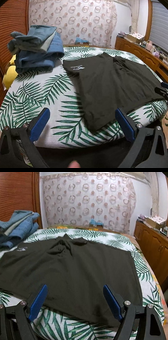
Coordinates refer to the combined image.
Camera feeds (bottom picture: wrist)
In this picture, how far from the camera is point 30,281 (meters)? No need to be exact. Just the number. 0.18
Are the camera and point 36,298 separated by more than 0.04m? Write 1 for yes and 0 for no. 1
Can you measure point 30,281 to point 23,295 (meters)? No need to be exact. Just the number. 0.04
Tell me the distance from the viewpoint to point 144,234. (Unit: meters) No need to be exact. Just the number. 1.41
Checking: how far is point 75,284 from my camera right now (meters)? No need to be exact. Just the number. 0.19
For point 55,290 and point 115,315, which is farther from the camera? point 55,290
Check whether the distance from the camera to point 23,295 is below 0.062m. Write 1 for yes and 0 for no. 0
